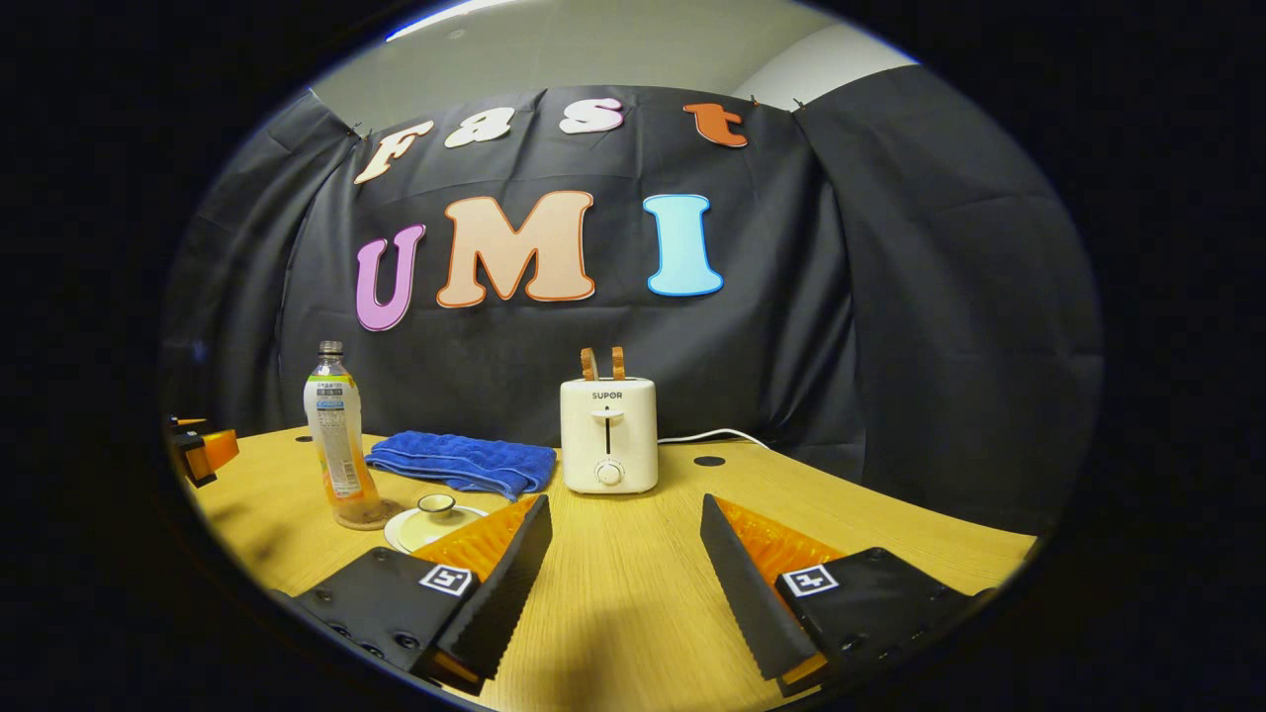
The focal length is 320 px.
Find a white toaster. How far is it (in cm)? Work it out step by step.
Position in the image: (604, 406)
Edges: (561, 435), (657, 435)
Span in the image = 657 − 561 = 96 px
Actual span ≈ 12.6 cm
Depth = focal length × actual span / span in the image = 320 × 12.6 / 96 = 42.0 cm
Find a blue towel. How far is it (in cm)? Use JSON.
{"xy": [477, 466], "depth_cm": 41.3}
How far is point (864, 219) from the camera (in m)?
0.57
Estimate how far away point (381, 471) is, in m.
0.39
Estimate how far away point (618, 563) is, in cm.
23.2
